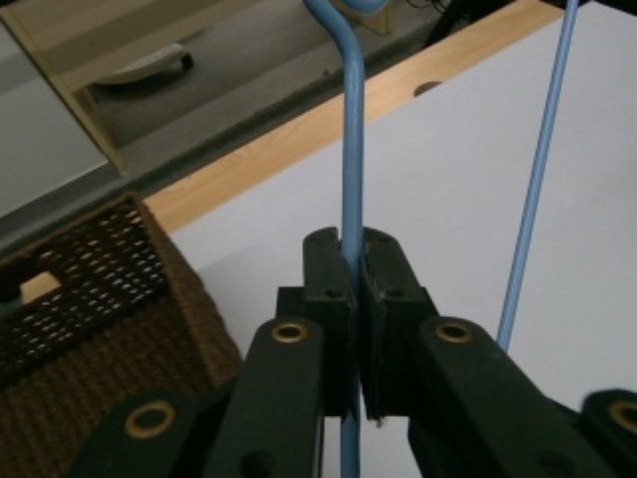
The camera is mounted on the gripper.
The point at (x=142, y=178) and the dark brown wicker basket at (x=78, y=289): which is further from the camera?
the point at (x=142, y=178)

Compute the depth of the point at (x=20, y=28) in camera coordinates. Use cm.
roughly 108.1 centimetres

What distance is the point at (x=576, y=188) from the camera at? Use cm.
roughly 39.7 centimetres

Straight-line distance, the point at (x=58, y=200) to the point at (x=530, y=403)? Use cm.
roughly 157.3 centimetres

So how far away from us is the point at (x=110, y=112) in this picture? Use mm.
roughly 1688 millimetres

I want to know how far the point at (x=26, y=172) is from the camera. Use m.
roughly 1.267 metres

